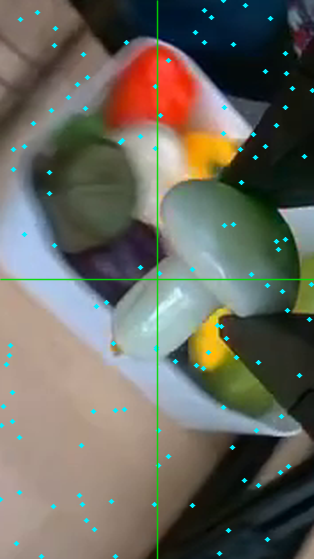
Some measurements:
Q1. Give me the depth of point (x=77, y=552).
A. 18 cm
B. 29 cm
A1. B

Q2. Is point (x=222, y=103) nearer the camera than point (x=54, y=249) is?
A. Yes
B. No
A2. B

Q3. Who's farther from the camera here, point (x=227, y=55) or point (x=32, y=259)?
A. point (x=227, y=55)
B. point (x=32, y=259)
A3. A

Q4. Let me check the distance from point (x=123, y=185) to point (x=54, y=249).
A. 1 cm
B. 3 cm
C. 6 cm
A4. C

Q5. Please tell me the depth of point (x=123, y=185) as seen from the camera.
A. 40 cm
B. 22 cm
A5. B

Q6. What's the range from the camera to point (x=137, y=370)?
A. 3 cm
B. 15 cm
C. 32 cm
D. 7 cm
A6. C

